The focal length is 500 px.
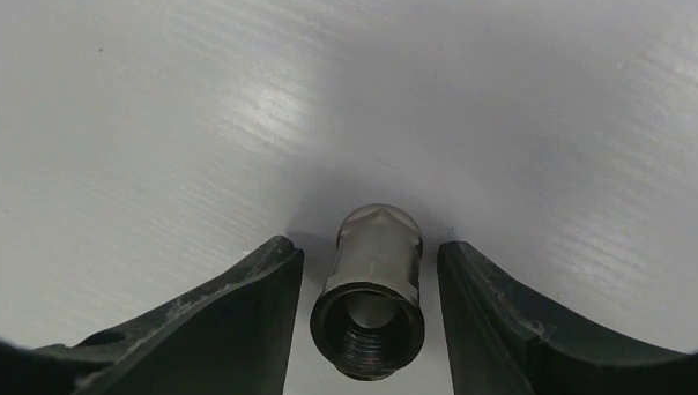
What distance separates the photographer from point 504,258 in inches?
5.95

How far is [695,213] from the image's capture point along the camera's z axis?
0.137 m

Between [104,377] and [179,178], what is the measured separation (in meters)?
0.114

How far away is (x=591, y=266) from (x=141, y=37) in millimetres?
147

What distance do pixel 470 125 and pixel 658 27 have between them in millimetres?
53

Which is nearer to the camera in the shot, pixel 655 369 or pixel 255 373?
pixel 655 369

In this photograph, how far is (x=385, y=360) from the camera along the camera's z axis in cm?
11.1

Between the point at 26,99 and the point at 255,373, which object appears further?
the point at 26,99

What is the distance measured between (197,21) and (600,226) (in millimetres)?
129

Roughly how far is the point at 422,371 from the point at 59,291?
129 mm

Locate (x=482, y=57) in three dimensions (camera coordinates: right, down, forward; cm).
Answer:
(3.6, -3.7, 13.0)

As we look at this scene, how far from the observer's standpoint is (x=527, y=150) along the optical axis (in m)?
0.138

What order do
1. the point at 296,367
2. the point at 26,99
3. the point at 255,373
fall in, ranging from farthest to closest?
the point at 296,367
the point at 26,99
the point at 255,373

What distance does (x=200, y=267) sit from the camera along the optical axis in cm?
16.7

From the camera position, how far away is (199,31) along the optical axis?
0.138 meters

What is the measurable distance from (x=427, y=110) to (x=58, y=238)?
129 mm

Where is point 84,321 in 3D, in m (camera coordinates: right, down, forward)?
(-0.093, 0.044, 0.182)

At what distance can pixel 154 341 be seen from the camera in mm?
73

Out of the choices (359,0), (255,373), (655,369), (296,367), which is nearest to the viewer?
(655,369)

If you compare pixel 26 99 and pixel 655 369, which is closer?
pixel 655 369

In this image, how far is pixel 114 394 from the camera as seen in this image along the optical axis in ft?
0.163

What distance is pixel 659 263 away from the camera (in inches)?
5.70

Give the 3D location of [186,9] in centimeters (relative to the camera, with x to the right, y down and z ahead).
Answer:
(-4.4, -5.1, 13.7)
